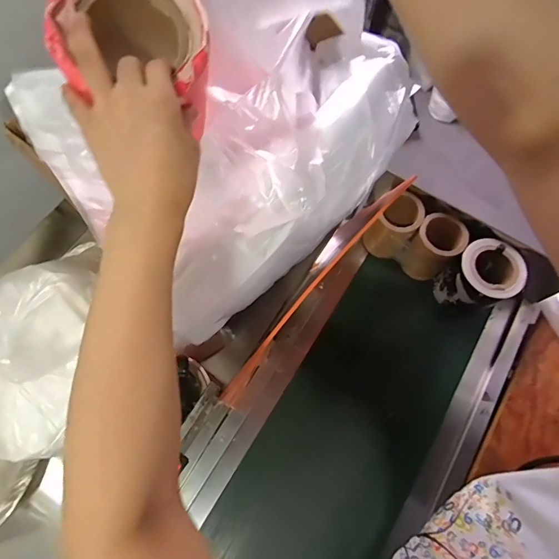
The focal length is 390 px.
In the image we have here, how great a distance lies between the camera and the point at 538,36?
9.17 inches

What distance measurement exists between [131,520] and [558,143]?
13.78 inches

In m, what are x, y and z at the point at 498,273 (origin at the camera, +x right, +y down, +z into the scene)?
(0.420, -0.012, 0.744)

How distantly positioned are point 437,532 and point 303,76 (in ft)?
1.618

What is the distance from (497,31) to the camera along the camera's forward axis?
231 mm

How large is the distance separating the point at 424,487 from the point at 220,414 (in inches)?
22.30

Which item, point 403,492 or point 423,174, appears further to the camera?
point 403,492

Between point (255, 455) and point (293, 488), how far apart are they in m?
0.107

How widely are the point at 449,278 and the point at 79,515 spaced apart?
2.539ft

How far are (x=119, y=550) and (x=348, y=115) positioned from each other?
0.484 meters

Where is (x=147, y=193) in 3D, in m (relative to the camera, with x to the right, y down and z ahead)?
(-0.092, -0.060, 0.271)

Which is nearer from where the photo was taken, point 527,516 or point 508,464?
point 527,516

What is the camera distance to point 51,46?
289mm

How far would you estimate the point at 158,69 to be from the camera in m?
0.289

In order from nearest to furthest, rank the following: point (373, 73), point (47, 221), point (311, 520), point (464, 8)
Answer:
point (464, 8), point (373, 73), point (47, 221), point (311, 520)

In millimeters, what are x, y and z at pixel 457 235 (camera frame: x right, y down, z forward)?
(366, -91, 802)

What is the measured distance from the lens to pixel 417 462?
2.820 ft

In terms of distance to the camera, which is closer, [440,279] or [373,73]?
[373,73]

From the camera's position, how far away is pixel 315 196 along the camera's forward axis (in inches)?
17.43

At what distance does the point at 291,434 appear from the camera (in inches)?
34.55

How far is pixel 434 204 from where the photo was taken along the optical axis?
808mm

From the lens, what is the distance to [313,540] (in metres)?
0.804

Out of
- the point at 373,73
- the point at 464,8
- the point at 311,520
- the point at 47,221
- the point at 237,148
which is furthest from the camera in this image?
the point at 311,520
